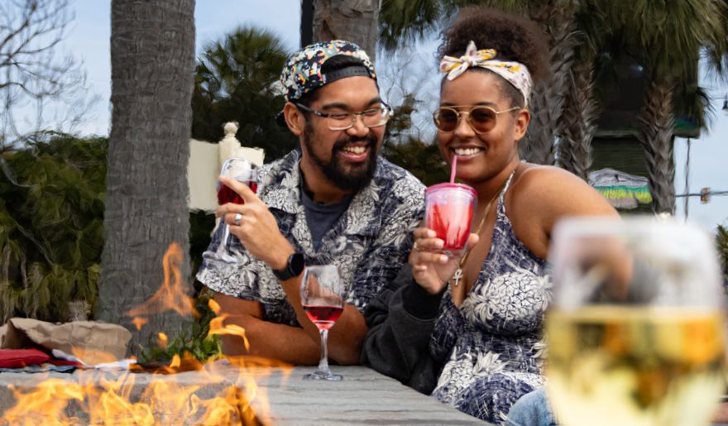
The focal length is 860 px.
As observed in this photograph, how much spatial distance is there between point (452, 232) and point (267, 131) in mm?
21388

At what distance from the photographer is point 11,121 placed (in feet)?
46.8

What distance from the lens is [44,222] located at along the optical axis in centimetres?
1471

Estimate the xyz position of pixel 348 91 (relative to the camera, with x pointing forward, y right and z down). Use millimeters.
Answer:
(3455, -62, -491)

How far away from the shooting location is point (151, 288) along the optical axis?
6918mm

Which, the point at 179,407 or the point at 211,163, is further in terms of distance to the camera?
the point at 211,163

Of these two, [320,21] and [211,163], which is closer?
[320,21]

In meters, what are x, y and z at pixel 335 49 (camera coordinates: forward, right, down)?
(3.54, -0.12, -0.68)

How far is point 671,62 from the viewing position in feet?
61.2

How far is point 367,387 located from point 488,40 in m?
1.39

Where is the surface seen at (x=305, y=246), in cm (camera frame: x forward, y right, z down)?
(364, -25, 14)

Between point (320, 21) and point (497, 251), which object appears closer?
point (497, 251)

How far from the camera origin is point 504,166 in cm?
307

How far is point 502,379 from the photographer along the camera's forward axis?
265 cm

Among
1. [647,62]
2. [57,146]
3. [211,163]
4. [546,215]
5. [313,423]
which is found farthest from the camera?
[647,62]

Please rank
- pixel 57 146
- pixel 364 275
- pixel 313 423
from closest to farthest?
pixel 313 423 < pixel 364 275 < pixel 57 146

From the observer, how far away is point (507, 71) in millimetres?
3117

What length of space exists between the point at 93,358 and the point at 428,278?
2.61 m

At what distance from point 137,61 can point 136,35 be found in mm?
205

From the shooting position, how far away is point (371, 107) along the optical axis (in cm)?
347

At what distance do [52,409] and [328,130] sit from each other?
1526 millimetres

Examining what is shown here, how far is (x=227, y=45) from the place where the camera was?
24250mm

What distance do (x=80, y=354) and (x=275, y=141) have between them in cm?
1967
